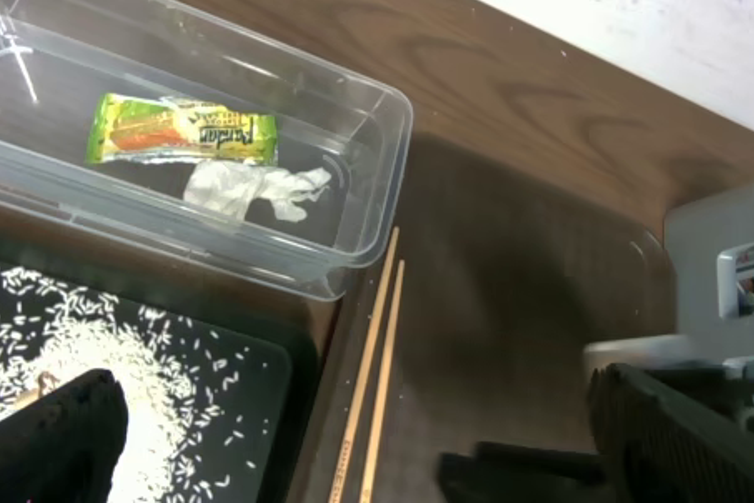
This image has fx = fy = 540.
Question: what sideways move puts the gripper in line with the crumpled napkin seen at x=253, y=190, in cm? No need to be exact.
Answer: Laterally, the crumpled napkin seen at x=253, y=190 lies away from the gripper tips by 7 cm left.

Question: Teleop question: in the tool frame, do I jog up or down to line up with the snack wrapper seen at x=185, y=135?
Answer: To aim directly at the snack wrapper seen at x=185, y=135, the end effector must shift, in its own frame, down.

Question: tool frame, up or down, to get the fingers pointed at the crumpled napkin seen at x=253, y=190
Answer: For pointing at the crumpled napkin seen at x=253, y=190, the required vertical shift in gripper coordinates is down.

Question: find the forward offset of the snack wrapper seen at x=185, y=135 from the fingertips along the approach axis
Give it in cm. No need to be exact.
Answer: Ignoring sideways offset, the snack wrapper seen at x=185, y=135 is ahead of the fingertips along the tool axis by 32 cm.

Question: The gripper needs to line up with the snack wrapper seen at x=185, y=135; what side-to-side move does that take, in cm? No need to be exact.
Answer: Measured left/right from the fingertips, the snack wrapper seen at x=185, y=135 sits 13 cm left.

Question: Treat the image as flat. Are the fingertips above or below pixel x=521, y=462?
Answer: In the image, the fingertips are above pixel x=521, y=462.

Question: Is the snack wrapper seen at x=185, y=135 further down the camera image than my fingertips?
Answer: No.

